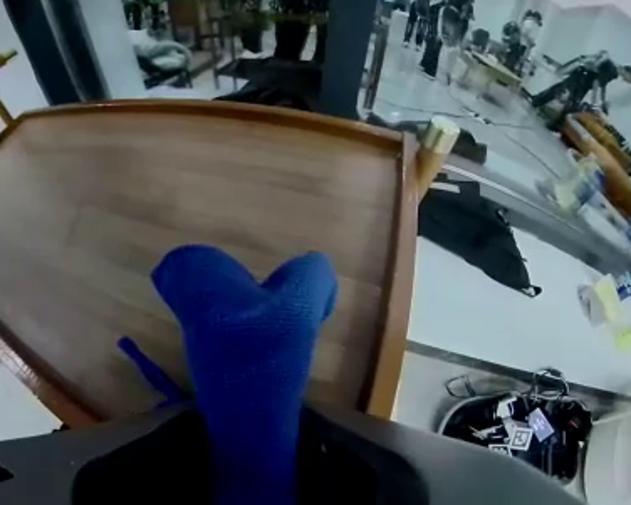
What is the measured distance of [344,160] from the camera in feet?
0.717

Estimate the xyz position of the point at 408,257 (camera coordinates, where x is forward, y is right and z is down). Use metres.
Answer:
(0.150, 0.055, 0.002)

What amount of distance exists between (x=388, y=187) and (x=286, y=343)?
0.552 ft

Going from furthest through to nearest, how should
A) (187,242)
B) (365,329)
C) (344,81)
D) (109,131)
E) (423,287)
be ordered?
(423,287)
(344,81)
(109,131)
(187,242)
(365,329)

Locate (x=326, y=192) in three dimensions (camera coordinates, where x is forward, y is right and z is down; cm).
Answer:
(19.5, 0.9, -4.6)

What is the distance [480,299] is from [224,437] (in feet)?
2.717

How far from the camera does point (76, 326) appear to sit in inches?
4.39

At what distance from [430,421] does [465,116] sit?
107.52 inches

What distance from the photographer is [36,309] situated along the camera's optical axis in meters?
0.110

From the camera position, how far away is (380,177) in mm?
211

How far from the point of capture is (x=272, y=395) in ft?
0.218

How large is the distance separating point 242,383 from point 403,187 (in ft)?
0.558

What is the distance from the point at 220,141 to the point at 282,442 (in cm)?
23.9

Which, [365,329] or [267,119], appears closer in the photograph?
[365,329]

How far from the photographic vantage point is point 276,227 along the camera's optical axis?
17.1 cm

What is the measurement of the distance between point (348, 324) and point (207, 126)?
0.232 meters

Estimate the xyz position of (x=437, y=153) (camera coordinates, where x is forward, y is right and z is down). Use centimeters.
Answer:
(20.1, 10.0, -8.0)

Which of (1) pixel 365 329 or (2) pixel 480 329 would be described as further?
(2) pixel 480 329

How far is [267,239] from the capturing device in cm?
16.5

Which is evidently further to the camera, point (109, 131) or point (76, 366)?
point (109, 131)

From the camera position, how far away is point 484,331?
2.415 ft

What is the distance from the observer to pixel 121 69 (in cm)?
75.7

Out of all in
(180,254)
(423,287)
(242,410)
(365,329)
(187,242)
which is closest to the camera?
(242,410)
